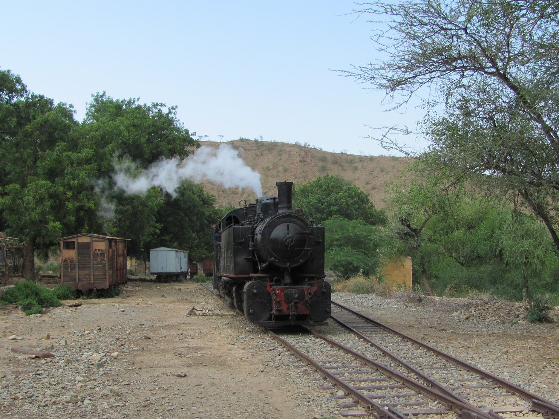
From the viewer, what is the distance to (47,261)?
4786cm

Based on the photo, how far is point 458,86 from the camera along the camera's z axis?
11378 millimetres

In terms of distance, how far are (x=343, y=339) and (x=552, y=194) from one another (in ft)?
16.9

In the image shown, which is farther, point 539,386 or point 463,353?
point 463,353

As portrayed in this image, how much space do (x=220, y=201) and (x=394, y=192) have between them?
49.2 metres

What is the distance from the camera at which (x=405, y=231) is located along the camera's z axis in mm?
23601

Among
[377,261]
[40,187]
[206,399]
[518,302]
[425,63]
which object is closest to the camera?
[206,399]

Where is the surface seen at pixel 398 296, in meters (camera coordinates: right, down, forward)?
(4.22, 3.07, 19.17)

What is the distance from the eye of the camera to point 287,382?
7507 millimetres

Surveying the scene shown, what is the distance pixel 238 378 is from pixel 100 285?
583 inches

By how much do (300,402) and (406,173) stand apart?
18.6 metres

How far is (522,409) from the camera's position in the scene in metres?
6.05

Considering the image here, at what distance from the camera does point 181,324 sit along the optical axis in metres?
13.3

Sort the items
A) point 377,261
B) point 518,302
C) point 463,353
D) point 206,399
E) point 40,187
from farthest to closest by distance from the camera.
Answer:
1. point 377,261
2. point 40,187
3. point 518,302
4. point 463,353
5. point 206,399

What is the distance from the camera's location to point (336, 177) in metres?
44.3

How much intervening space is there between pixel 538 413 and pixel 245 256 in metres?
7.59

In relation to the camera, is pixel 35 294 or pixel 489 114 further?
pixel 35 294

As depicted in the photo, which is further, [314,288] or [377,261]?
[377,261]

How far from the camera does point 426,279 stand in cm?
2262

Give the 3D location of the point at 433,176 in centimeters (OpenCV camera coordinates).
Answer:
(338, -71, 1199)

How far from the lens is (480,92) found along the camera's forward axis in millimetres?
11305

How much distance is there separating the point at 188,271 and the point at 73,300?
1831 centimetres

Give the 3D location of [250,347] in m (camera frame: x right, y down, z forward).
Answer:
(-0.53, 2.59, 10.16)
